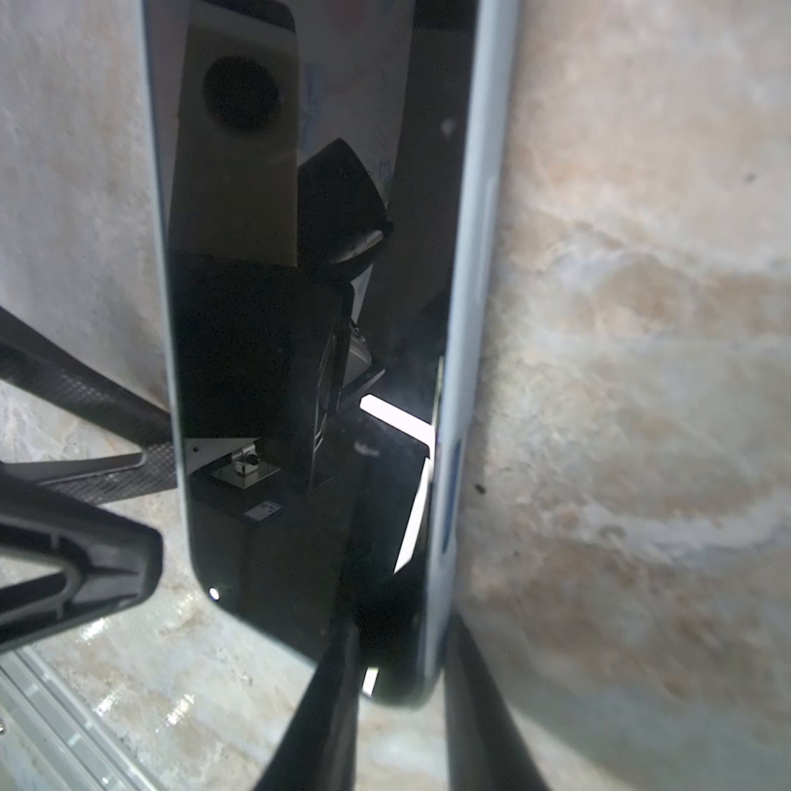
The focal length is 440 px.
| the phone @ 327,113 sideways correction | Left by 0.4 inches |
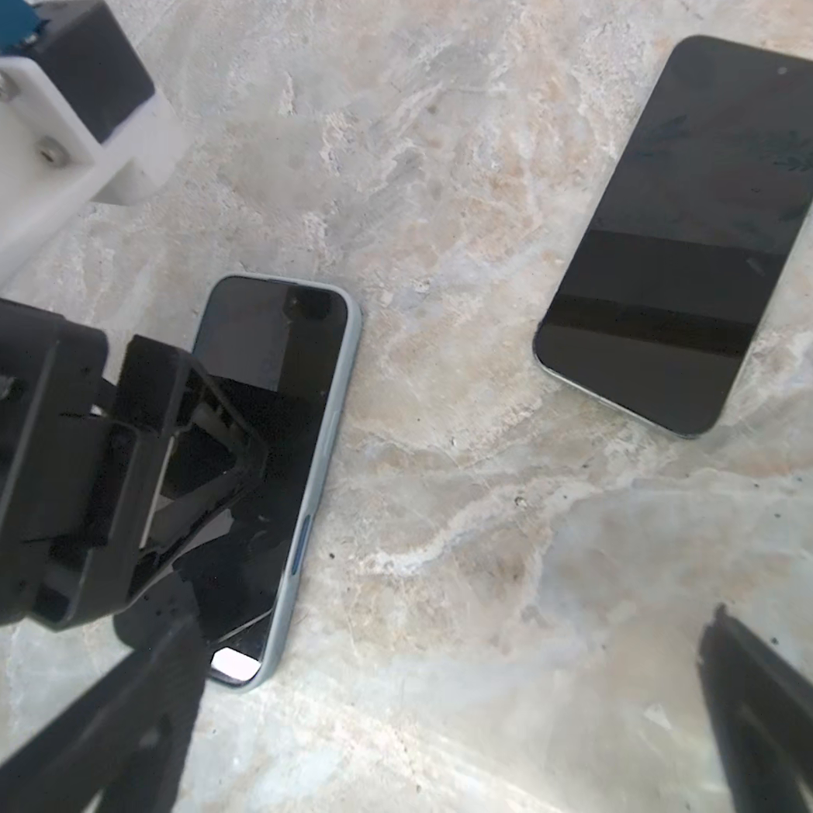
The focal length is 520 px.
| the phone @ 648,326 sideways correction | Right by 2.9 inches |
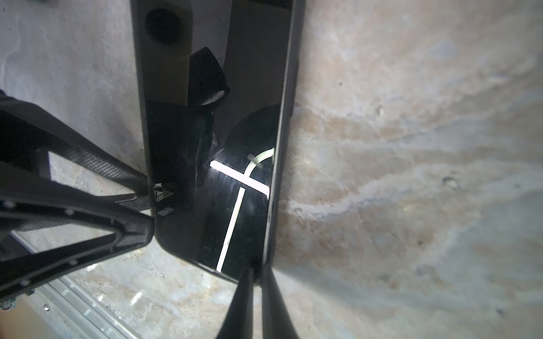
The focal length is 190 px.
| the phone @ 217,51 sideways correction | Left by 0.6 inches |
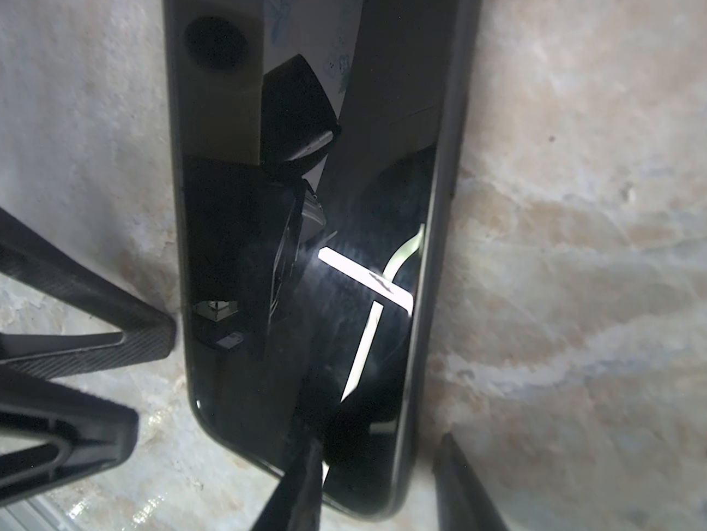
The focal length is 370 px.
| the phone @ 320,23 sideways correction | Left by 0.4 inches |
